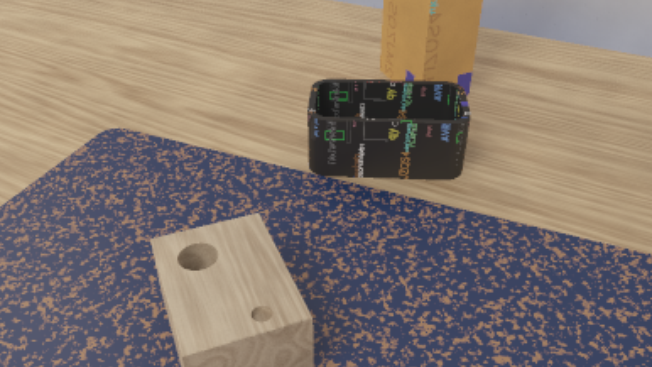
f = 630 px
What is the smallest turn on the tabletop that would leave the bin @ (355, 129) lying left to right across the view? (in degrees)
~3°
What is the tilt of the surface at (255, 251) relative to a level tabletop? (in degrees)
~0°
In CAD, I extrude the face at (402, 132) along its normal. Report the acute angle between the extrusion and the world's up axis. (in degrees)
~90°
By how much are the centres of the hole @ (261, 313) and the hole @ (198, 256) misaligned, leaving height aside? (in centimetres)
~5cm
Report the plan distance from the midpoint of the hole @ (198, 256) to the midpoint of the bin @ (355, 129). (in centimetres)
~18cm
